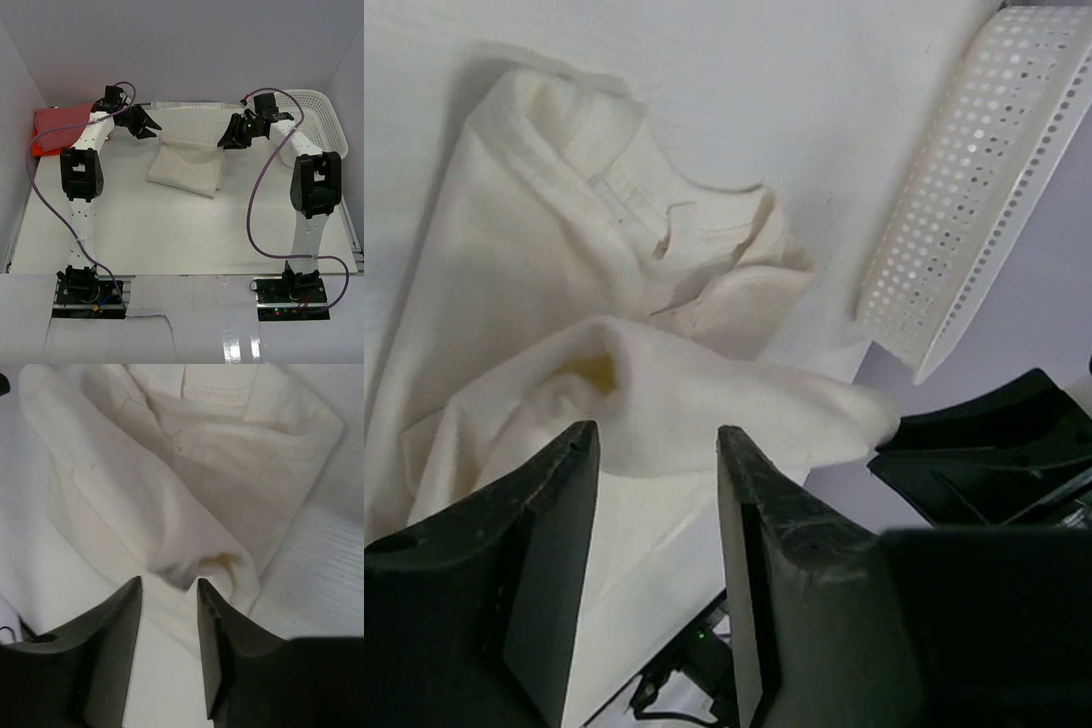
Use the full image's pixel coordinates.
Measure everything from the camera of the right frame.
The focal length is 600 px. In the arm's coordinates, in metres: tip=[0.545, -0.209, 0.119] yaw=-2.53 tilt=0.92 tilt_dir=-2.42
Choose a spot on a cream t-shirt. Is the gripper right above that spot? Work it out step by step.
Cream t-shirt: at (552, 228)
Spot straight below the gripper: (438, 301)
Gap right in the image: about 0.050 m
Gap up in the image: about 0.002 m
Image right, in the arm's axes = (cos(yaw), sin(yaw)) = (cos(-2.53), sin(-2.53)) = (-0.819, -0.574)
Image up, in the arm's axes = (-sin(yaw), cos(yaw)) = (0.574, -0.819)
Move = gap right * image right + gap up * image up = 0.050 * (-0.819, -0.574) + 0.002 * (0.574, -0.819) = (-0.040, -0.030) m
Goal = tip + move = (0.545, -0.209) + (-0.040, -0.030) = (0.505, -0.239) m
Distance to move = sqrt((-0.040)^2 + (-0.030)^2) = 0.050 m
Lined up (within 0.02 m)? 0.050 >= 0.02, so no
